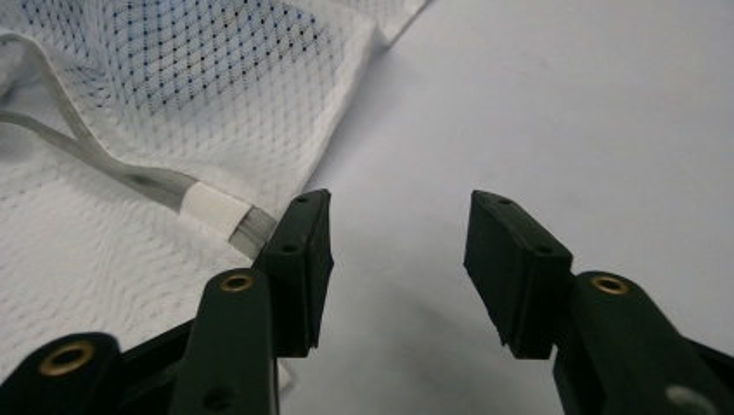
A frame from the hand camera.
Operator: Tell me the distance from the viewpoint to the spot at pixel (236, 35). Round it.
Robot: 18 cm
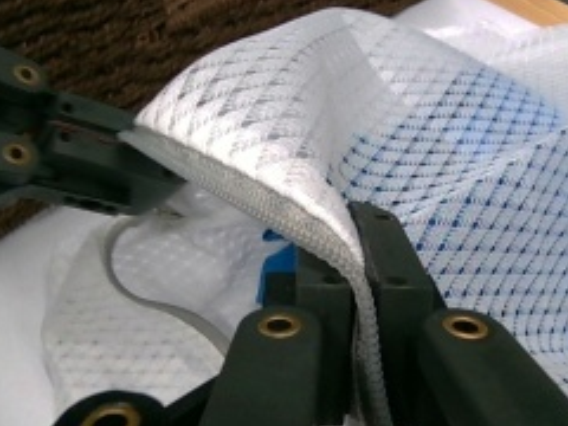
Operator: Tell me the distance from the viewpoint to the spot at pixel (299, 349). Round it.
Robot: 7 cm
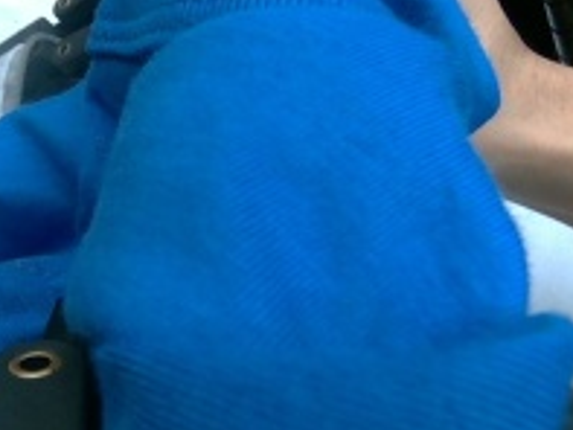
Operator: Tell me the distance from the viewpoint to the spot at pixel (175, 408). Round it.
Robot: 7 cm
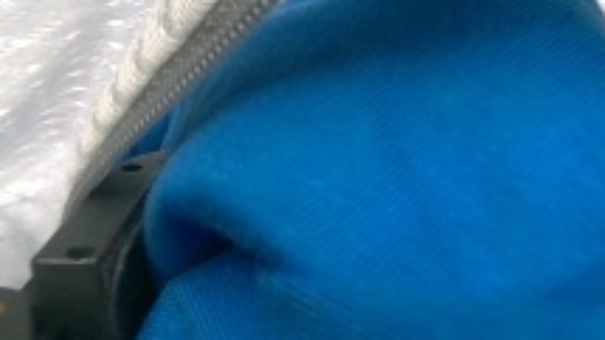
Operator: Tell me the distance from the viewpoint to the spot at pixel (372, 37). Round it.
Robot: 8 cm
